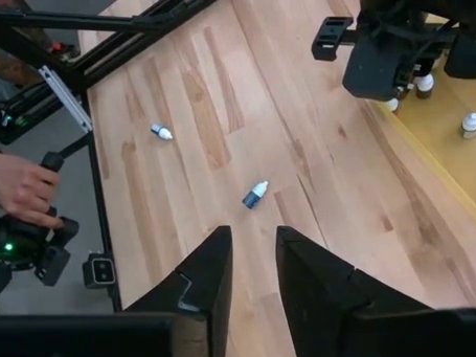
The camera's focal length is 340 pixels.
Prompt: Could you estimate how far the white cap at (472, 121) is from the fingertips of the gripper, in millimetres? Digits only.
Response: 402

